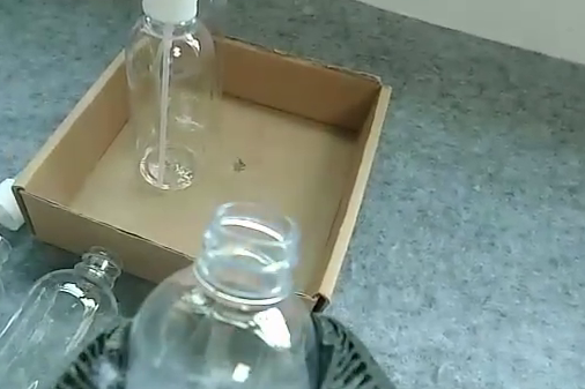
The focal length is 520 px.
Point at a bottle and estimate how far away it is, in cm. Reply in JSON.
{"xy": [170, 52], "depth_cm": 22.9}
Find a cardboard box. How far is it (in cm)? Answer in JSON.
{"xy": [296, 148], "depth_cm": 32.4}
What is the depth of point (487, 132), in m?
0.349
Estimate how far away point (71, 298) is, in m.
0.226
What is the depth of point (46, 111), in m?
0.326
